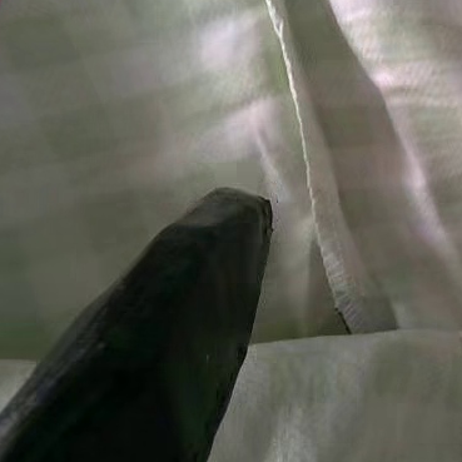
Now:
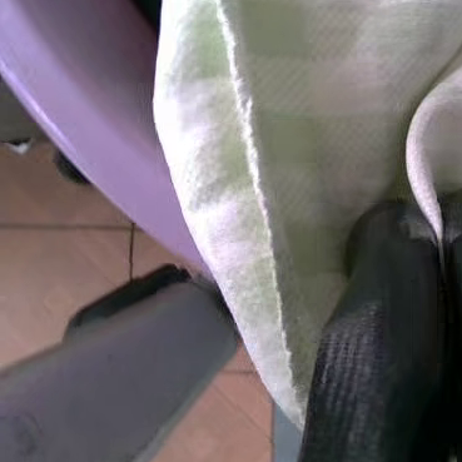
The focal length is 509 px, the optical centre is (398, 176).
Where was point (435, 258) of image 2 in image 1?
on the gripper
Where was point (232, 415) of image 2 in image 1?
out of view
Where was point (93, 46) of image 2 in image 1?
out of view
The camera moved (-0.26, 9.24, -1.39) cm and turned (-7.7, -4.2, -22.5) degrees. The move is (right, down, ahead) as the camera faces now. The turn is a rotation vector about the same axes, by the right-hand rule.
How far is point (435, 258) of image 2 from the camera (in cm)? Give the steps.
In image 1: it moves with the camera, so can't triangulate
Depth: about 7.3 cm
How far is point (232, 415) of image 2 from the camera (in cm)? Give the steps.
In image 1: out of view, so can't triangulate
Depth: about 73.2 cm
